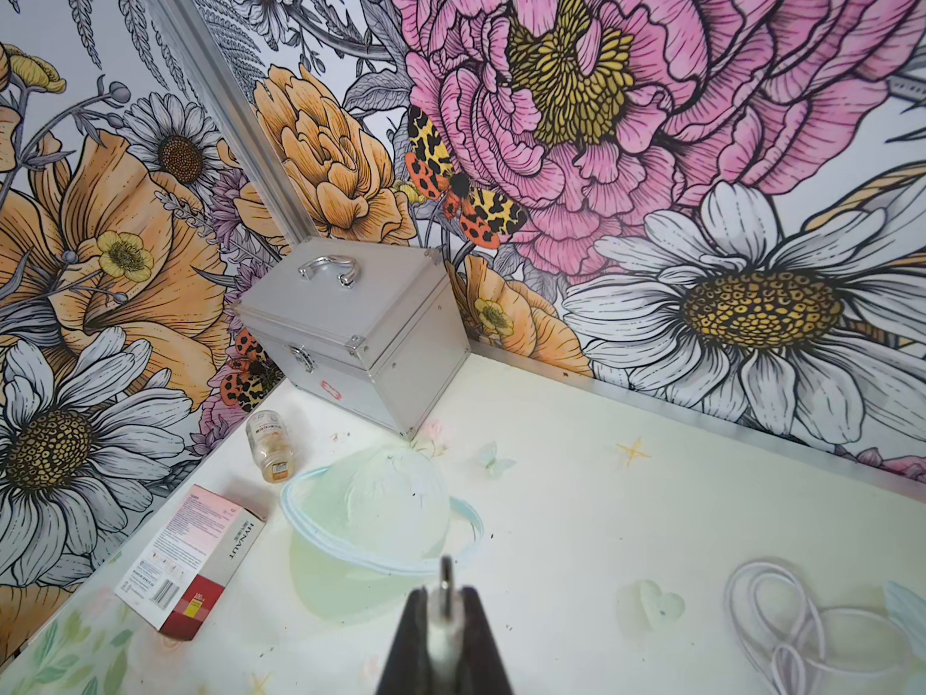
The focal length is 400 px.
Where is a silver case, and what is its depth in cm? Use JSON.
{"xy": [377, 333], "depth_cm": 41.8}
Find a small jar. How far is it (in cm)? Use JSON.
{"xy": [266, 430], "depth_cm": 53.5}
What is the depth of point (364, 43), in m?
0.377
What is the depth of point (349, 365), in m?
0.436
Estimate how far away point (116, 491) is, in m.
0.580
